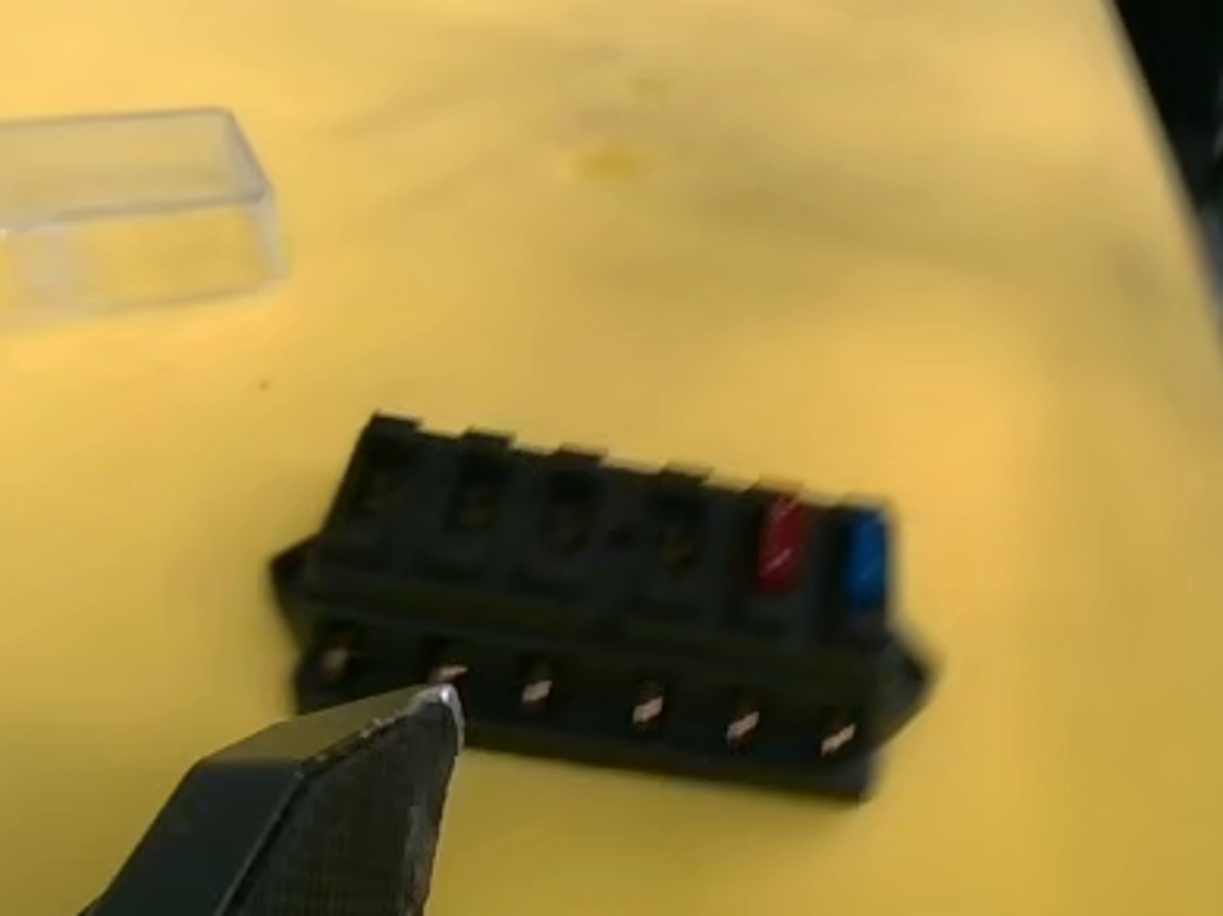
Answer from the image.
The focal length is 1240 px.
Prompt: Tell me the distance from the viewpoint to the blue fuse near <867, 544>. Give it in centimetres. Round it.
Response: Roughly 19 centimetres

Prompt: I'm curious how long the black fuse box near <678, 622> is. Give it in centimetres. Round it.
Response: Roughly 10 centimetres

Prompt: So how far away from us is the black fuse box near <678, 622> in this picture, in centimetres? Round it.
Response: Roughly 17 centimetres

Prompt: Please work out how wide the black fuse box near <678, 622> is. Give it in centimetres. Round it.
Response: Roughly 4 centimetres

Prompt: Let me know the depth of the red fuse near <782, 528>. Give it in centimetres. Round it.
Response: Roughly 18 centimetres

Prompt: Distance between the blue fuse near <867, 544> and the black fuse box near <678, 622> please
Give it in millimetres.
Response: Roughly 32 millimetres

